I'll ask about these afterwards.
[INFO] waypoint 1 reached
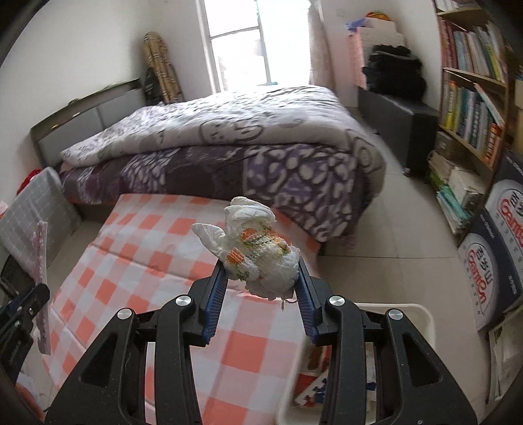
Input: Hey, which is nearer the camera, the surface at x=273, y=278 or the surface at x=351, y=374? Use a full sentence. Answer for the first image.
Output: Comparing how far the surface at x=273, y=278 and the surface at x=351, y=374 are from the camera, the nearer is the surface at x=351, y=374.
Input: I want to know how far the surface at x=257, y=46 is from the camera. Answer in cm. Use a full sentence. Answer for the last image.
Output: The distance between the camera and the surface at x=257, y=46 comes out to 178.7 centimetres.
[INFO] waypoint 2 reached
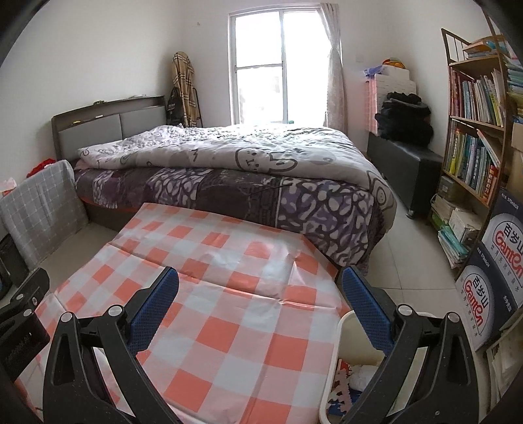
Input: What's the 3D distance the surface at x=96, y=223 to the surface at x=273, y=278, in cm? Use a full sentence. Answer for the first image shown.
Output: The surface at x=96, y=223 and the surface at x=273, y=278 sit about 142.9 centimetres from each other.
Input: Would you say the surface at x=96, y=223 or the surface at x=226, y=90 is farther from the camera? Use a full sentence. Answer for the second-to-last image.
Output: Seen from the camera, of the surface at x=96, y=223 and the surface at x=226, y=90 the further one is the surface at x=226, y=90.
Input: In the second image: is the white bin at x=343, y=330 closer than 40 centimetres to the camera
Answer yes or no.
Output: Yes.
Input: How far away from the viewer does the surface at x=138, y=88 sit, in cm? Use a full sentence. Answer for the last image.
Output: The surface at x=138, y=88 appears at a camera distance of 165.6 centimetres.
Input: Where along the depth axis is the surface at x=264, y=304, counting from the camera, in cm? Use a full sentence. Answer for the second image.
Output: The camera sees the surface at x=264, y=304 at a depth of 32.4 centimetres.
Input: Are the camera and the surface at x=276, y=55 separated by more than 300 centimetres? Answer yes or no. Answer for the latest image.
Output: No.
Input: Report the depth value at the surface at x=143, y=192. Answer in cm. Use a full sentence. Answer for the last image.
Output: The distance between the lens and the surface at x=143, y=192 is 69.5 centimetres.
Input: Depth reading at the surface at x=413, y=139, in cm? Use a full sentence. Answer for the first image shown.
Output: Along the camera's viewing axis, the surface at x=413, y=139 is 75.7 centimetres out.
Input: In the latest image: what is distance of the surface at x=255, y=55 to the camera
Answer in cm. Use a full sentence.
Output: Seen from the camera, the surface at x=255, y=55 lies at a depth of 203.7 centimetres.
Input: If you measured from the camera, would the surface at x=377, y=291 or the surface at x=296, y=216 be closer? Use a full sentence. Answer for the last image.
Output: Looking at the surface at x=377, y=291 and the surface at x=296, y=216, what sits nearer the lens is the surface at x=377, y=291.
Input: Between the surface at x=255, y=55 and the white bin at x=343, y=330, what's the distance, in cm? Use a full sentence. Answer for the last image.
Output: The real-world distance between the surface at x=255, y=55 and the white bin at x=343, y=330 is approximately 289.2 centimetres.
